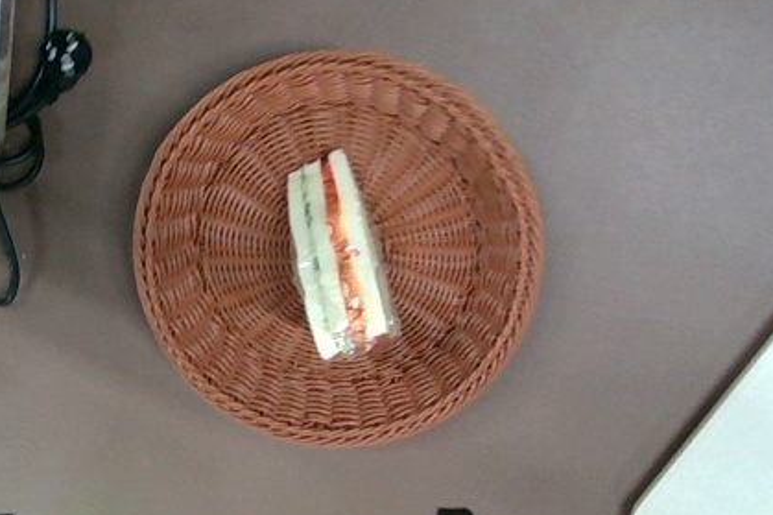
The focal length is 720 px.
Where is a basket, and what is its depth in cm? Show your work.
Location: (205, 294)
Endpoints: (133, 248), (543, 248)
Size in pixels = 543 - 133 = 410 px
True size ~ 29.2 cm
Depth = focal length * true size / size in pixels = 720 * 29.2 / 410 = 51.3 cm
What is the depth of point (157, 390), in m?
0.61
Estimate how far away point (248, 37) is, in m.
0.53
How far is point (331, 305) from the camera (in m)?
0.46
